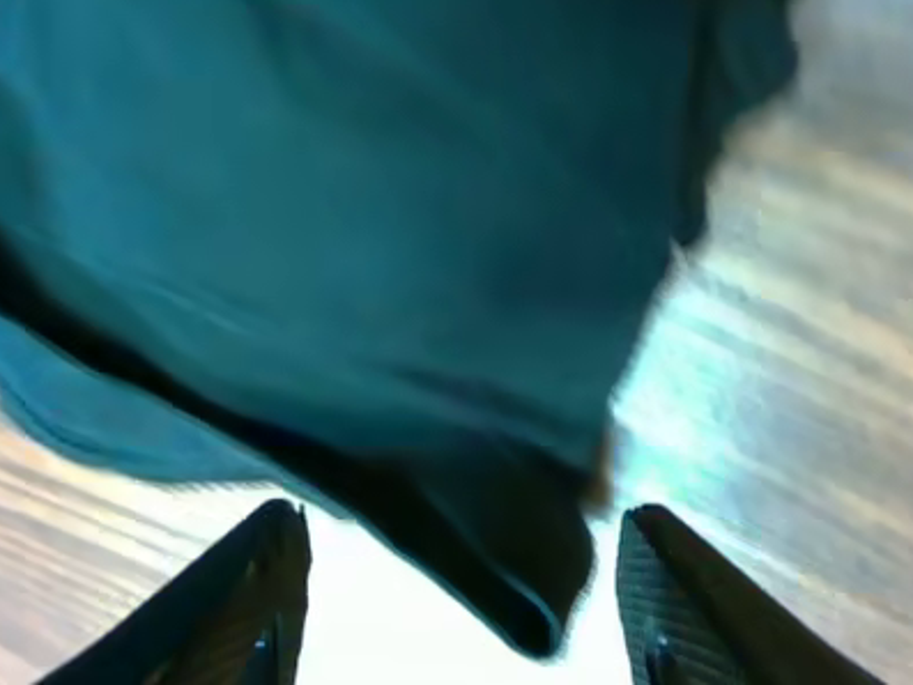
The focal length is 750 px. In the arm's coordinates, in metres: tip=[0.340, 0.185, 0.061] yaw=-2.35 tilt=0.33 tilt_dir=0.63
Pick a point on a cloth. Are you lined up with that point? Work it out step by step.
Cloth: pixel (346, 88)
Where the gripper would land: (564, 325)
Offset right in the image ≈ -0.046 m
Offset up in the image ≈ 0.046 m
Image right, in the arm's axes = (cos(yaw), sin(yaw)) = (cos(-2.35), sin(-2.35)) = (-0.703, -0.711)
Image up, in the arm's axes = (-sin(yaw), cos(yaw)) = (0.711, -0.703)
Move = offset right × image right + offset up × image up = -0.046 × (-0.703, -0.711) + 0.046 × (0.711, -0.703) = (0.065, 0.000) m
Target = tip + move = (0.340, 0.185) + (0.065, 0.000) = (0.405, 0.185) m
Distance to move = √(0.065² + 0.000²) = 0.065 m
Lined up (within 0.02 m)? 0.065 ≥ 0.02, so no
